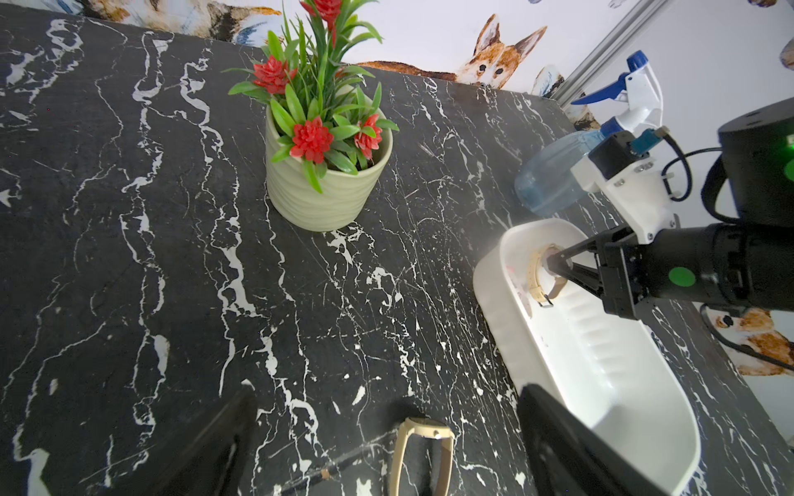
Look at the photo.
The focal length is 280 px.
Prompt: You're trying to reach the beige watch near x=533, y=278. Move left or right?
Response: right

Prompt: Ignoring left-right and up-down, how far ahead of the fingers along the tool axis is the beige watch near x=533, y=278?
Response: 226 mm

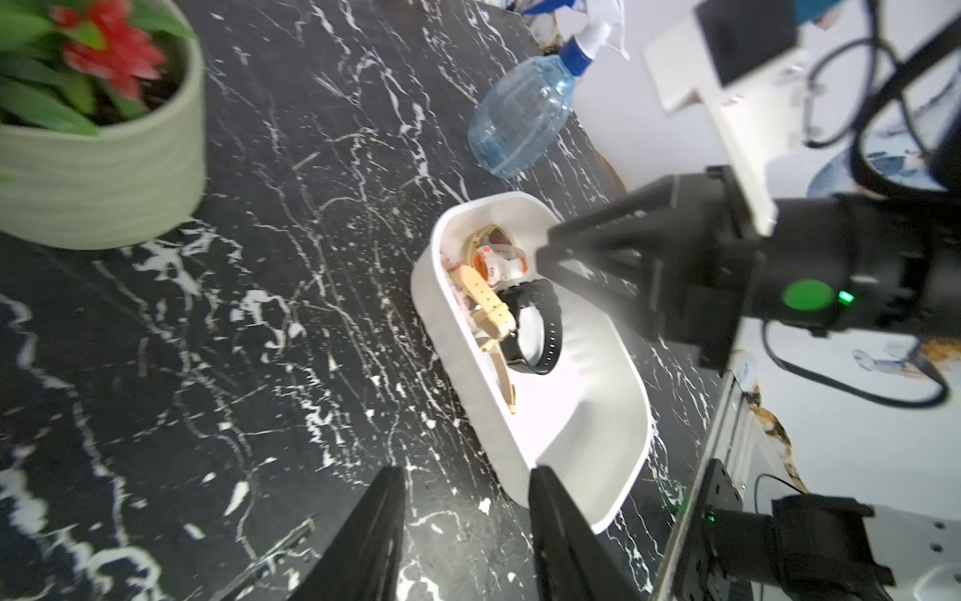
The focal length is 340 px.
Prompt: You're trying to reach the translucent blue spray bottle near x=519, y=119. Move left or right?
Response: right

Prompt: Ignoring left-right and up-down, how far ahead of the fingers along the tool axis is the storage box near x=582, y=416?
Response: 188 mm

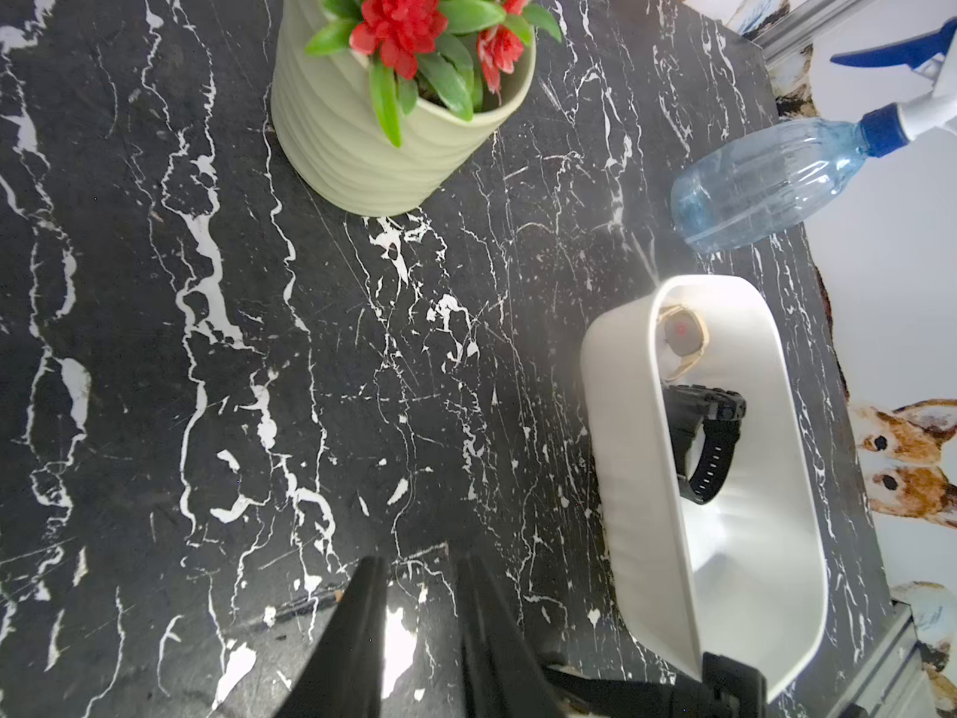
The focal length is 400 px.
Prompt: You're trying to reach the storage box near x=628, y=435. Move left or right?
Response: right

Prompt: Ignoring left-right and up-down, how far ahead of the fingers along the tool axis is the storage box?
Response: 137 mm

